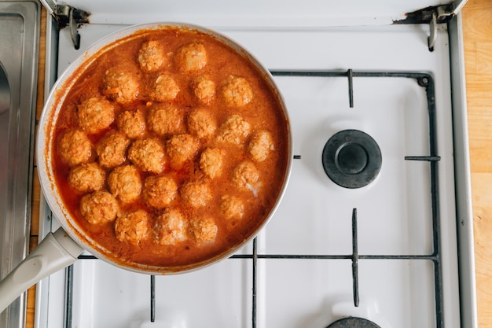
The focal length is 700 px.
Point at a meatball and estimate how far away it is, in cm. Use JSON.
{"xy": [99, 207], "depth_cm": 76.9}
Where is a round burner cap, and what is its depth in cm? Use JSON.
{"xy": [351, 159], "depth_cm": 83.4}
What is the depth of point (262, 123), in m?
0.79
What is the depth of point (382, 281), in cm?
85.4
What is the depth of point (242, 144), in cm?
78.4
